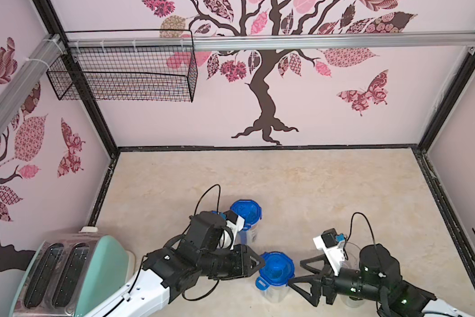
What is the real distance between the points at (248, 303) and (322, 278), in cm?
27.8
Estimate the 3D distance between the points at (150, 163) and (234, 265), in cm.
66.5
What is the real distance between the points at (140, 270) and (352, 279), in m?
0.423
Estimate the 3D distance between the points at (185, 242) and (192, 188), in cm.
52.3
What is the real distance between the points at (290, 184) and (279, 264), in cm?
39.9
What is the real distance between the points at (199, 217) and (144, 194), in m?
0.565
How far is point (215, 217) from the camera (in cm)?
63.9
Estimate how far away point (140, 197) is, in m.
1.102
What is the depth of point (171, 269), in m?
0.554
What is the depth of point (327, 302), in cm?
68.7
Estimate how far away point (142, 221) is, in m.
1.036
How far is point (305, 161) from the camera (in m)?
1.206
